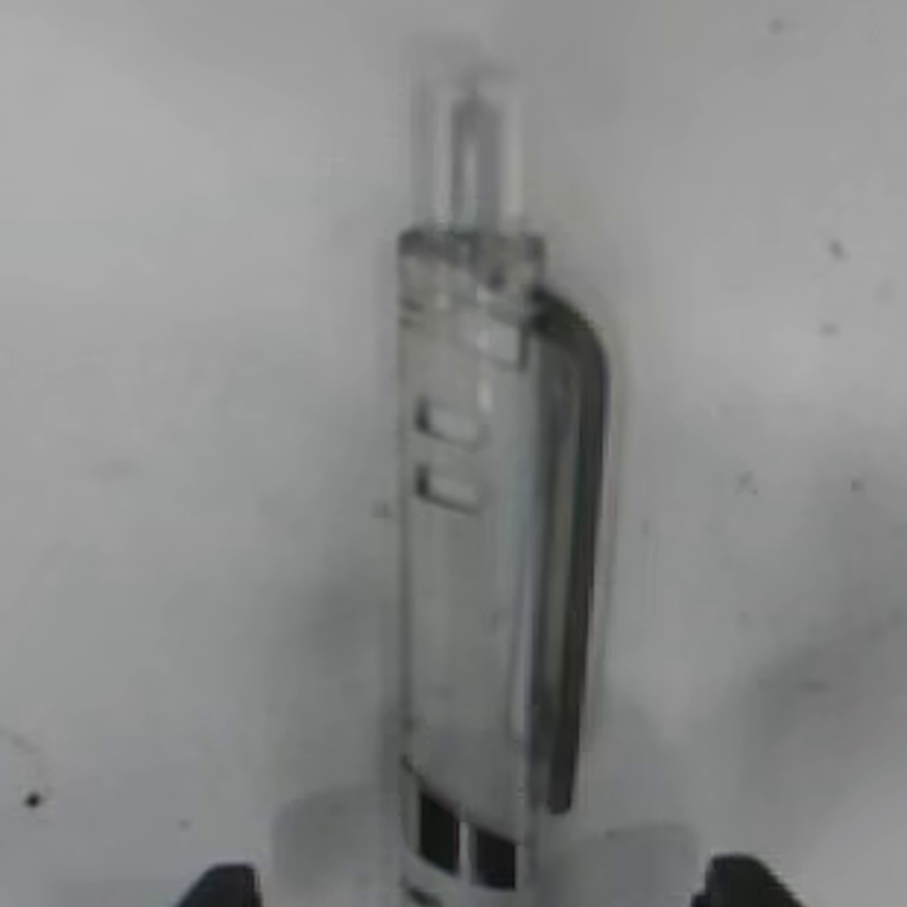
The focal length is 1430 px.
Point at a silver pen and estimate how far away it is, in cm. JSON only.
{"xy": [498, 364], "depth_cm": 10.3}
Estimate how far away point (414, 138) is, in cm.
10.5
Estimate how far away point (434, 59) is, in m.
0.103
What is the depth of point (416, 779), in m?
0.117
